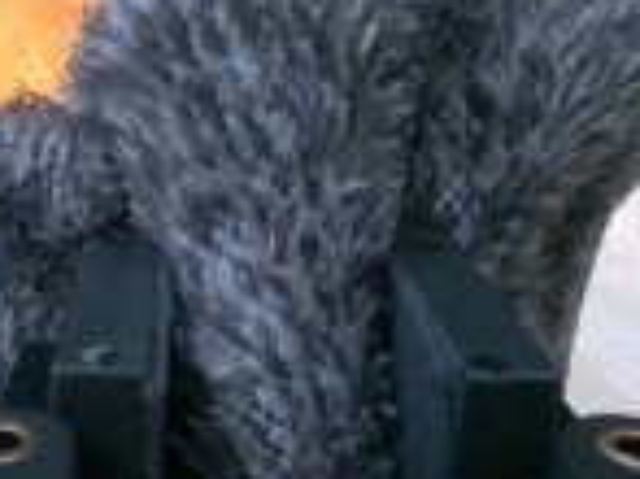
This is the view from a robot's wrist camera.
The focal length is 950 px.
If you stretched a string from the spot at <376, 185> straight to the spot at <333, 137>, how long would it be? around 0.7 cm
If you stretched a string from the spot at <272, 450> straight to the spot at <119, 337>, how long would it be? around 2.0 cm
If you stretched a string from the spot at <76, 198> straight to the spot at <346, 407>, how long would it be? around 3.3 cm
